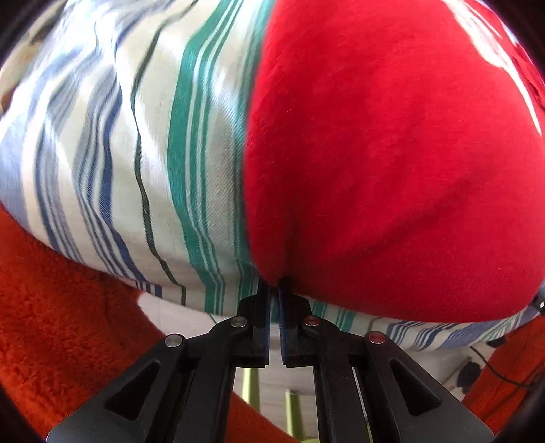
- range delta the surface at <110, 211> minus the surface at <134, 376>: 3.2 cm
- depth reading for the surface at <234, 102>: 5.6 cm
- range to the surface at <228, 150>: 6.2 cm
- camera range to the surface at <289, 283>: 8.9 cm
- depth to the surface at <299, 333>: 6.7 cm
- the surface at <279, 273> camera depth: 8.6 cm
